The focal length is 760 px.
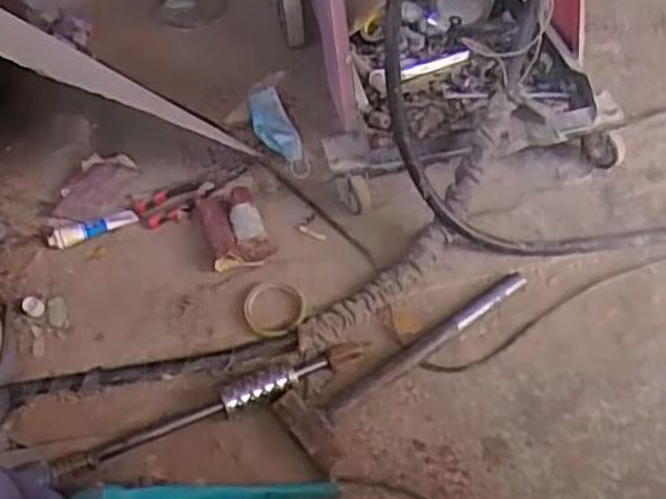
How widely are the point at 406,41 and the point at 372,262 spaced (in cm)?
38.9

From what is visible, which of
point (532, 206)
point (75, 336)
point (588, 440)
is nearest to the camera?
point (588, 440)

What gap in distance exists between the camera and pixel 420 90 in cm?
120.7

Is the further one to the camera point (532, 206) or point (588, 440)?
point (532, 206)

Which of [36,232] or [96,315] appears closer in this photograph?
[96,315]

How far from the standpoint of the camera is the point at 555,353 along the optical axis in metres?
1.02

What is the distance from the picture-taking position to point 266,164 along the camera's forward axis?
4.286ft

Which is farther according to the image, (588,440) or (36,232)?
(36,232)

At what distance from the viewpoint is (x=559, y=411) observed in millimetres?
992

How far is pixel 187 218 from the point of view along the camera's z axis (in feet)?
4.01

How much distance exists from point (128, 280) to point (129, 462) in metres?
0.29

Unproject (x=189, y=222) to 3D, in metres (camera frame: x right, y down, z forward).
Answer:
(-0.230, -0.043, 1.200)

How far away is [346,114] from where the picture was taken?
1162 mm

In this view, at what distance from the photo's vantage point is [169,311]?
107.9 centimetres

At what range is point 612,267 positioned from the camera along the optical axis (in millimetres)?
1121

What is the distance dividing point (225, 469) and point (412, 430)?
0.25 m

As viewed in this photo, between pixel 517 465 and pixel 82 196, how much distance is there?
824 mm

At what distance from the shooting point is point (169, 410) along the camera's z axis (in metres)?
1.01

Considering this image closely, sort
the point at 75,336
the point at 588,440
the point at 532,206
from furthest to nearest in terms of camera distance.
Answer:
the point at 532,206
the point at 75,336
the point at 588,440

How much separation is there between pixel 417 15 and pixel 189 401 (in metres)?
0.75

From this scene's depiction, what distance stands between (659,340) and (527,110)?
360 mm

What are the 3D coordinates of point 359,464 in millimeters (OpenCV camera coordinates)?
(33, 272, 960)

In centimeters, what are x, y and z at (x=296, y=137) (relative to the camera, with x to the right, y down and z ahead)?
(-6.4, -19.8, 133.1)
